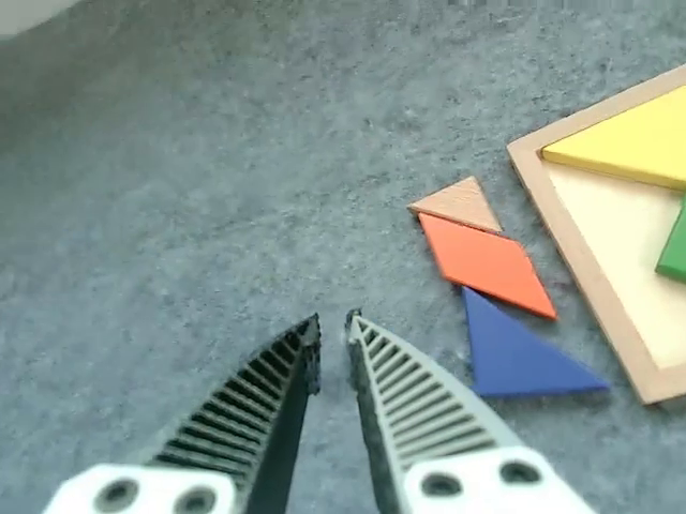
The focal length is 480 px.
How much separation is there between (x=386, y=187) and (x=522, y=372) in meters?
0.113

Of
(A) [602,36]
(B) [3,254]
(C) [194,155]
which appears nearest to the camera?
(A) [602,36]

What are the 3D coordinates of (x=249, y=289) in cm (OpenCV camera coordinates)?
(-5.3, 1.8, 26.7)

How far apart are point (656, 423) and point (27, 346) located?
359 millimetres

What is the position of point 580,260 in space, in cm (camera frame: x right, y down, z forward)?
(9.5, 0.2, 19.5)

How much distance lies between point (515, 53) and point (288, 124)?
13.2cm

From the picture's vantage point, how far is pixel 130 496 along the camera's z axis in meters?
0.072

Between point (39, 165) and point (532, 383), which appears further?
point (39, 165)

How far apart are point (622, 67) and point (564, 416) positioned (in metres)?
0.158

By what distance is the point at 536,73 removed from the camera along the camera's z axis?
0.784 ft

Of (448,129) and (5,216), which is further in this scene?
(5,216)

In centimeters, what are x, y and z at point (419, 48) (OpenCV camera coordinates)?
(4.3, -11.8, 27.5)

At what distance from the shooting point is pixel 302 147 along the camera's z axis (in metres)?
0.286

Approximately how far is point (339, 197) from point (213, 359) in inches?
4.36

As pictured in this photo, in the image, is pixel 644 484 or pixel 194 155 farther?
pixel 194 155

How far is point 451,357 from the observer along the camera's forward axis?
210mm

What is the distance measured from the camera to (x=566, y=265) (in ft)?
0.658

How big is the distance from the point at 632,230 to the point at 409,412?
0.155 meters

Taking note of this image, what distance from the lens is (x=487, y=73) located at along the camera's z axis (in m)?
0.251

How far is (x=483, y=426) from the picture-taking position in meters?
0.084

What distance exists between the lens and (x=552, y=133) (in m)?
0.216

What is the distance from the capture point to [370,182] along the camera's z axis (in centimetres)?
25.8

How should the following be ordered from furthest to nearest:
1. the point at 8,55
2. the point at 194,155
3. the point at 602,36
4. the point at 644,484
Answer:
1. the point at 8,55
2. the point at 194,155
3. the point at 602,36
4. the point at 644,484
